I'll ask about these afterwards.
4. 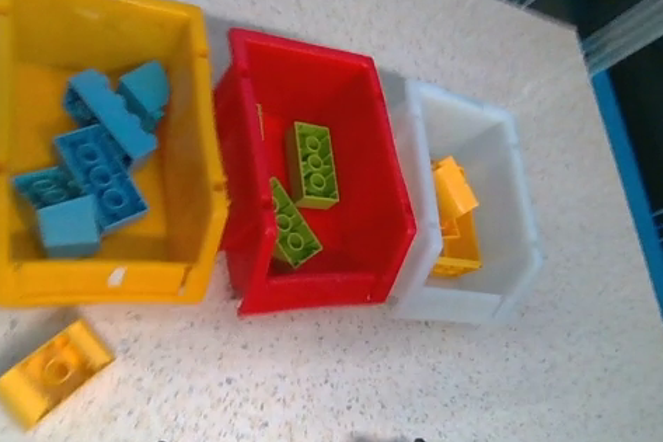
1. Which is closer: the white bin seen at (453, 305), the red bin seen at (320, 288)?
The red bin
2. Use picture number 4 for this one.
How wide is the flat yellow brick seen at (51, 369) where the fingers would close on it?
About 1.2 inches
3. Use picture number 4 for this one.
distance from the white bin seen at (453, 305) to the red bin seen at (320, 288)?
About 4.9 inches
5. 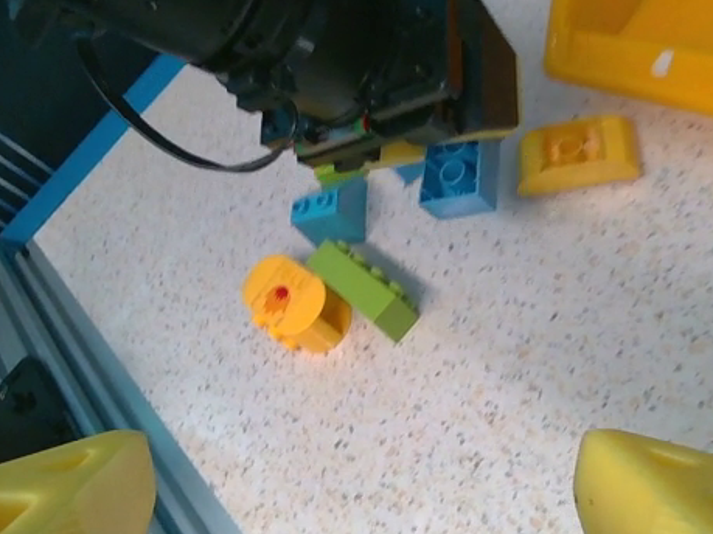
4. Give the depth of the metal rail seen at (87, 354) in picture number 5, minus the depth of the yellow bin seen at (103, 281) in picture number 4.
5.8 inches
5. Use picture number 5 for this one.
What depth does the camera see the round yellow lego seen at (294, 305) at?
About 13.4 inches
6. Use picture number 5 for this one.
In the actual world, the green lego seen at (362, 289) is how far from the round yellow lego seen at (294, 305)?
About 1.7 inches
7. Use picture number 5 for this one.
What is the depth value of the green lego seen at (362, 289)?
About 12.7 inches
